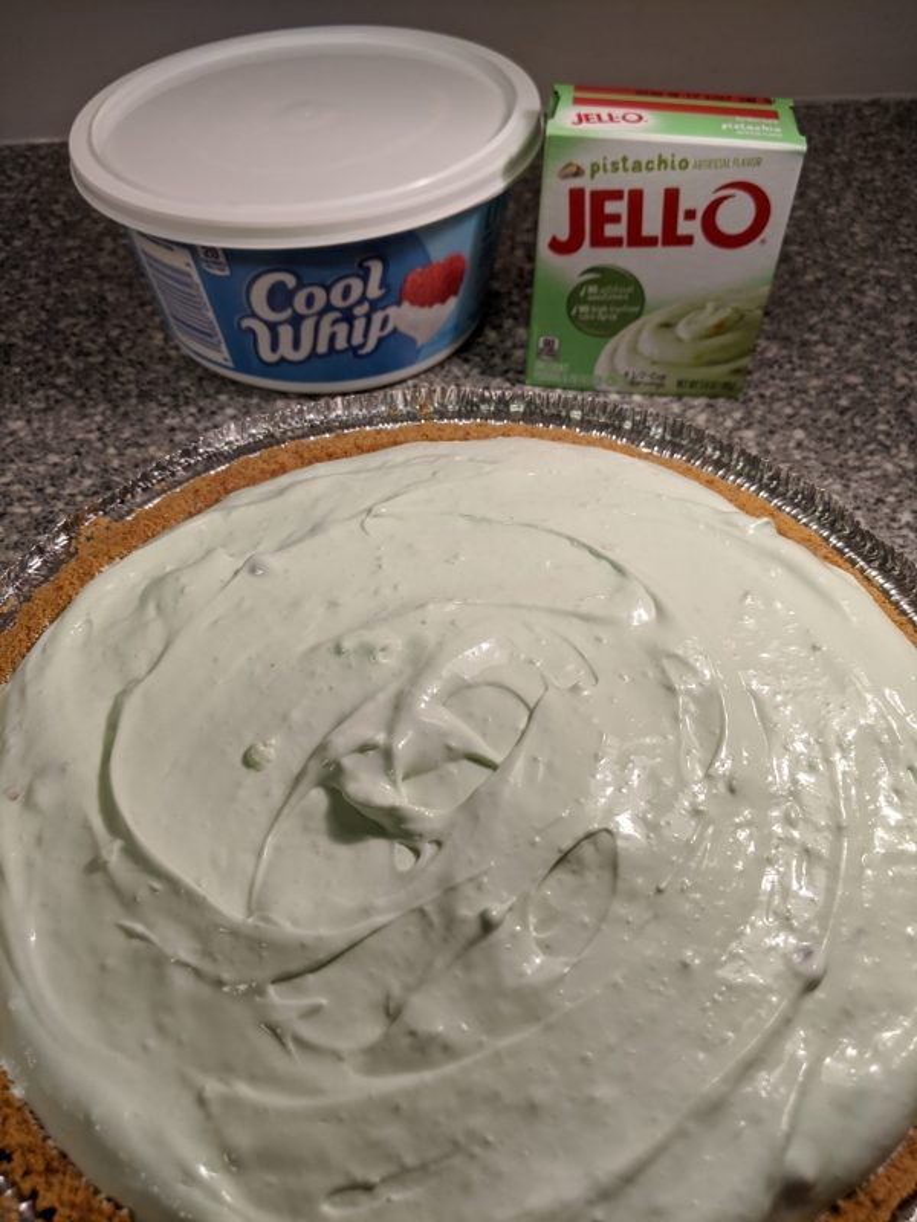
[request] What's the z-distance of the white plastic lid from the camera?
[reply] 47.3 cm
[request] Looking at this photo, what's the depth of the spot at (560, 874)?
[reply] 33.1 cm
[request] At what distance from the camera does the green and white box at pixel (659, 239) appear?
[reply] 46.8 cm
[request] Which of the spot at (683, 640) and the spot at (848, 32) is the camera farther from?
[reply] the spot at (848, 32)
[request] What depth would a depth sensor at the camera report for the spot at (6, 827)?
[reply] 35.5 cm
